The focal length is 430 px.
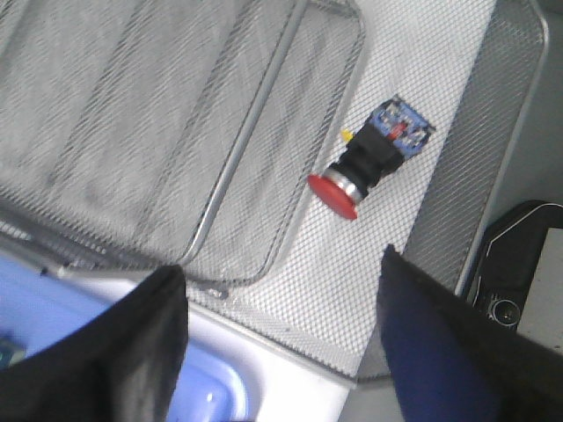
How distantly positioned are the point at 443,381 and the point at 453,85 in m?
0.335

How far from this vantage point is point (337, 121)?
1.239 ft

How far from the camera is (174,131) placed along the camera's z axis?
384 mm

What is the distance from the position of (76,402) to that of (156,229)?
32.6 centimetres

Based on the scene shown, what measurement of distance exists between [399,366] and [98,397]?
6.7 cm

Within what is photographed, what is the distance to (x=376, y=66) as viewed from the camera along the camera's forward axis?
0.383m

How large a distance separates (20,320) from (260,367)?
8.60 inches

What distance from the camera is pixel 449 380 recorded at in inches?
3.12

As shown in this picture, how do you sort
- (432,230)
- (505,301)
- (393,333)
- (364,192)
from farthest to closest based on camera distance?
1. (505,301)
2. (432,230)
3. (364,192)
4. (393,333)

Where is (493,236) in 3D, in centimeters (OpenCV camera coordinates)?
(46.1, 9.9, 95.2)

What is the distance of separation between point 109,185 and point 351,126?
21.8 centimetres

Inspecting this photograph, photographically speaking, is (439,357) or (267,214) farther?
(267,214)

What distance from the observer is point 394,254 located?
0.378ft

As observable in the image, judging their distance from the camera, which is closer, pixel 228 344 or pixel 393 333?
pixel 393 333

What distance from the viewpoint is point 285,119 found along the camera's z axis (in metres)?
0.377

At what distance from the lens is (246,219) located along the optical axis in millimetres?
373

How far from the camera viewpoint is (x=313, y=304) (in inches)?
14.00

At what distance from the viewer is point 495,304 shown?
890 mm

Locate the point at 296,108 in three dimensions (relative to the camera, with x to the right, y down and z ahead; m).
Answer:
(0.012, -0.073, 0.378)

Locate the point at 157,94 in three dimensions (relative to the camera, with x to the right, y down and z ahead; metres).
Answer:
(-0.112, -0.087, 0.389)

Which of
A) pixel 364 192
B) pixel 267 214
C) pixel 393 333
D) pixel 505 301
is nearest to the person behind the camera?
pixel 393 333

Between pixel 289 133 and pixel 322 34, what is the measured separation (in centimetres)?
9.6
